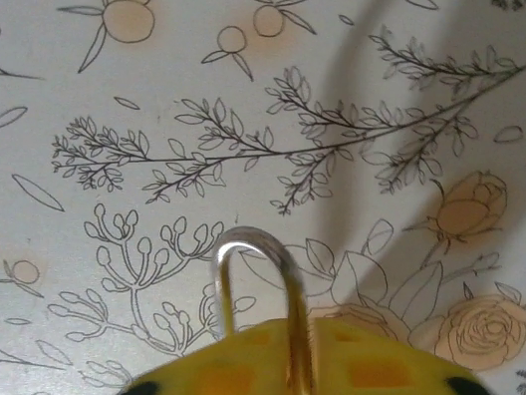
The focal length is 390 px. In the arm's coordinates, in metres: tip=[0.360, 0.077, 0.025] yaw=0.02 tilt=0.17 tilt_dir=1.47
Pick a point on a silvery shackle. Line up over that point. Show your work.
Silvery shackle: at (260, 254)
Going straight down, the gripper lands at: (300, 312)
Offset right in the image ≈ -0.010 m
Offset up in the image ≈ 0.015 m
Image right, in the arm's axes = (cos(yaw), sin(yaw)) = (cos(0.02), sin(0.02)) = (1.000, 0.020)
Image up, in the arm's axes = (-sin(yaw), cos(yaw)) = (-0.020, 1.000)
Move = offset right · image right + offset up · image up = -0.010 · (1.000, 0.020) + 0.015 · (-0.020, 1.000) = (-0.010, 0.015) m
Goal = tip + move = (0.360, 0.077) + (-0.010, 0.015) = (0.350, 0.092) m
Distance to move = √((-0.010)² + 0.015²) = 0.018 m
Lined up before the move (within 0.02 m)? 0.018 < 0.02, so yes
